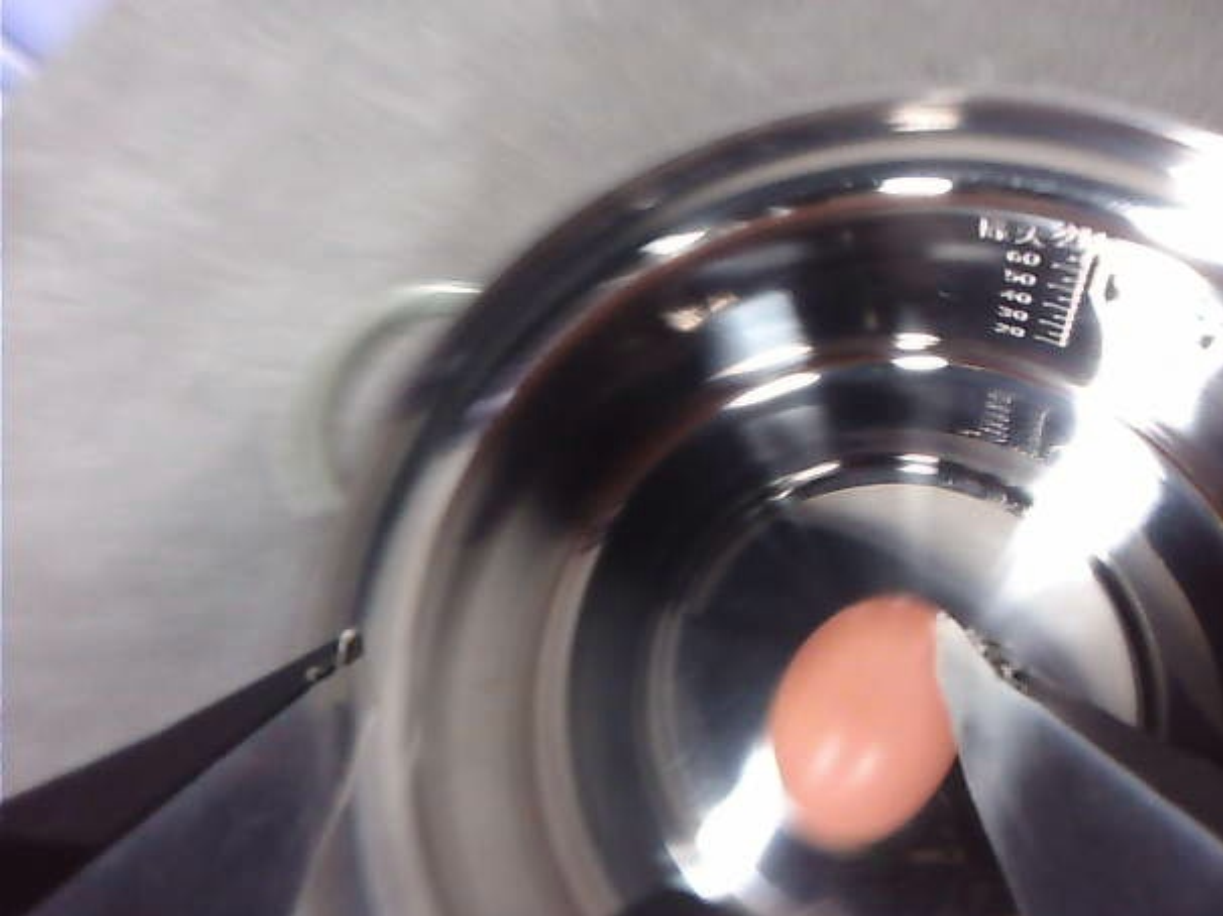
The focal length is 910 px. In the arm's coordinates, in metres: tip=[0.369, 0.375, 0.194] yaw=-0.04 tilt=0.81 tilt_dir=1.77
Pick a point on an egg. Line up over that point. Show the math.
Egg: pixel (866, 721)
Spot straight below the gripper: (786, 775)
Error right in the picture ~ 0.027 m
Error up in the picture ~ 0.003 m
Picture right, in the arm's axes = (cos(yaw), sin(yaw)) = (cos(-0.04), sin(-0.04)) = (0.999, -0.040)
Picture up, in the arm's axes = (-sin(yaw), cos(yaw)) = (0.040, 0.999)
Move = error right * picture right + error up * picture up = 0.027 * (0.999, -0.040) + 0.003 * (0.040, 0.999) = (0.027, 0.002) m
Target = tip + move = (0.369, 0.375) + (0.027, 0.002) = (0.396, 0.377) m
Distance to move = sqrt(0.027**2 + 0.002**2) = 0.027 m
Lined up to begin with (within 0.02 m)? 0.027 >= 0.02, so no
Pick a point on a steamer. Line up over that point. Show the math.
Steamer: pixel (604, 604)
Spot straight below the gripper: (786, 775)
Error right in the picture ~ -0.041 m
Error up in the picture ~ 0.038 m
Picture right, in the arm's axes = (cos(yaw), sin(yaw)) = (cos(-0.04), sin(-0.04)) = (0.999, -0.040)
Picture up, in the arm's axes = (-sin(yaw), cos(yaw)) = (0.040, 0.999)
Move = error right * picture right + error up * picture up = -0.041 * (0.999, -0.040) + 0.038 * (0.040, 0.999) = (-0.039, 0.040) m
Target = tip + move = (0.369, 0.375) + (-0.039, 0.040) = (0.330, 0.415) m
Distance to move = sqrt((-0.039)**2 + 0.040**2) = 0.056 m
Lined up to begin with (within 0.02 m)? 0.056 >= 0.02, so no
